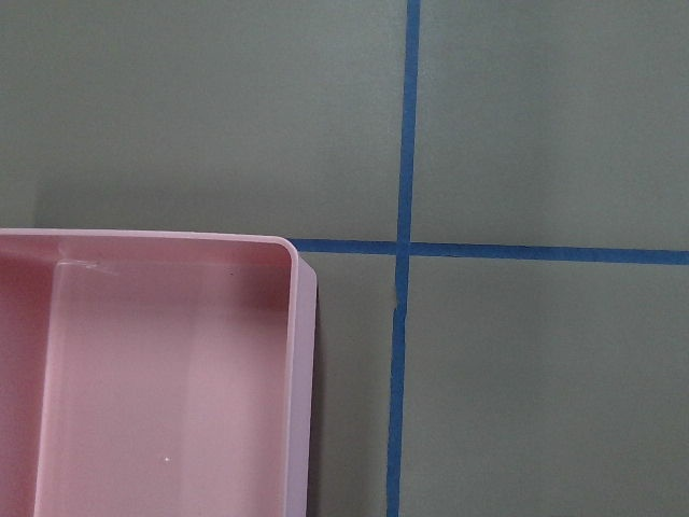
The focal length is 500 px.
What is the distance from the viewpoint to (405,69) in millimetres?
395

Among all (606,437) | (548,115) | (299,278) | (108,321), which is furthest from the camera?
(108,321)

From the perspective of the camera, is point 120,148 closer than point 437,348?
No

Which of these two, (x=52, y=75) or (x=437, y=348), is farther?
(x=52, y=75)

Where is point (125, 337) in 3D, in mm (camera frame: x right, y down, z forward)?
(-178, 65, 401)

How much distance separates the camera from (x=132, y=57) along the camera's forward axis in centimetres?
42.7

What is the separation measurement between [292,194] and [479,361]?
0.193 meters

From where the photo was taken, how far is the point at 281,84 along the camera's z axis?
1.335 ft

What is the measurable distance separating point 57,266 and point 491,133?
1.205 feet

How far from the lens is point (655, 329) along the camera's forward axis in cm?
35.5

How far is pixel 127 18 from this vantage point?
0.430m

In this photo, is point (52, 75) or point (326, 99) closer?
point (326, 99)

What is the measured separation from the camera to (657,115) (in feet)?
1.205

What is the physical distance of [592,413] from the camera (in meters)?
0.356

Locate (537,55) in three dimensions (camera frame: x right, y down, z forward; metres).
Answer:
(0.147, -0.155, 0.382)

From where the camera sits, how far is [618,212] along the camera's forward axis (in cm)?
36.5

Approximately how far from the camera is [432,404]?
0.371 meters

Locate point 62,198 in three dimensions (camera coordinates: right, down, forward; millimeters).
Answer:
(-241, -49, 423)

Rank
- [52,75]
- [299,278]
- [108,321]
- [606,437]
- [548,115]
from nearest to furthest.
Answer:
[299,278], [606,437], [548,115], [108,321], [52,75]

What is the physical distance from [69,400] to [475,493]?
12.79 inches

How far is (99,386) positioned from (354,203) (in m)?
0.252

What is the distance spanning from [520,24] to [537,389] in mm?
278
